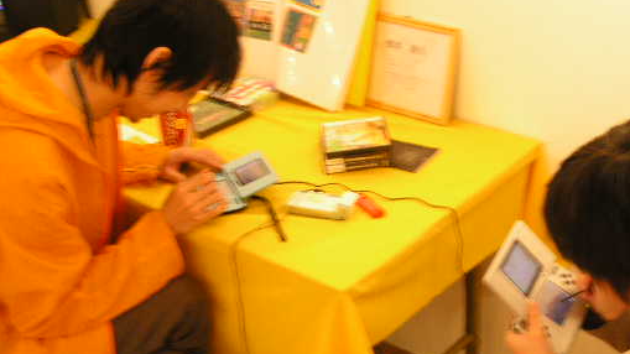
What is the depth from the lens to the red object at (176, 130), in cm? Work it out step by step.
Edge pixels: (176, 111), (176, 147)
Real size across the view ≈ 7.3 cm
Apparent size = 147 - 111 = 36 px
Focal length ≈ 870 px
Distance from the camera = focal length · real size / apparent size = 870 · 7.3 / 36 = 176.4 cm
